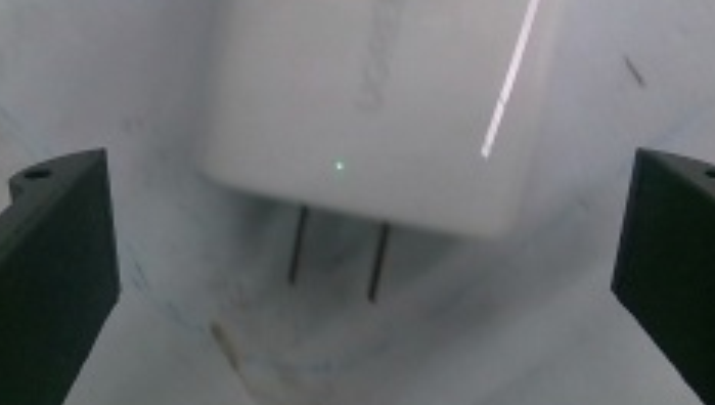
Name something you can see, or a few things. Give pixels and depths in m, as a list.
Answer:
- small white charger [394,29]: 0.084 m

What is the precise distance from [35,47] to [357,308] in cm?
7.4

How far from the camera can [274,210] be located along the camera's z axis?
0.117m

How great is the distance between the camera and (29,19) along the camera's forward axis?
112 millimetres

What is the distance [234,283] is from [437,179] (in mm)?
49

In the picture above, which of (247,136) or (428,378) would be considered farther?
(428,378)

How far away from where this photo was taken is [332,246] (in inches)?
4.65

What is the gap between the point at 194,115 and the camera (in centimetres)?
11.5

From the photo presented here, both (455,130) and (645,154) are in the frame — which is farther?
(645,154)

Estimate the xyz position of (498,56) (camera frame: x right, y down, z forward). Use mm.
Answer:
(17, -18, 84)

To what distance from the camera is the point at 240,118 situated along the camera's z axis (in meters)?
0.086

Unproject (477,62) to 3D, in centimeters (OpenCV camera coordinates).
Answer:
(1.5, -1.8, 8.4)

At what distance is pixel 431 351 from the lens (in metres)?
0.121

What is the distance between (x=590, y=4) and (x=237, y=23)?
61mm

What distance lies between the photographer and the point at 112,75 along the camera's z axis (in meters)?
0.114

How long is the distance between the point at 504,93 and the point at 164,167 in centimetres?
6.2

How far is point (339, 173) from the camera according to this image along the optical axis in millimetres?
86

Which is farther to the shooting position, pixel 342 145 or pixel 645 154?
pixel 645 154
